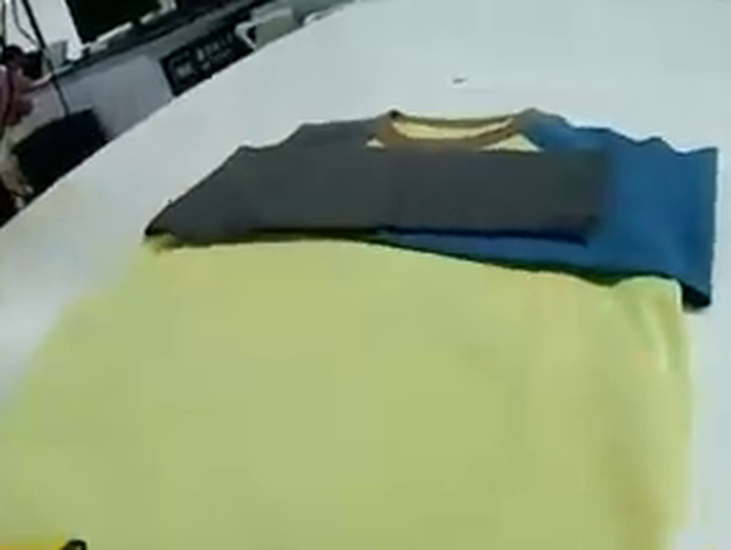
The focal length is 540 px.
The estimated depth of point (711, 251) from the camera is 21.9 cm.
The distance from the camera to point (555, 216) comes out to 27.6 cm.
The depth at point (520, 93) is 44.4 cm.
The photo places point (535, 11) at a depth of 71.3 cm.
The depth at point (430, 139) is 39.2 cm.
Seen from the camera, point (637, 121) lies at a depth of 35.8 cm.
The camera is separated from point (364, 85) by 56.0 cm.
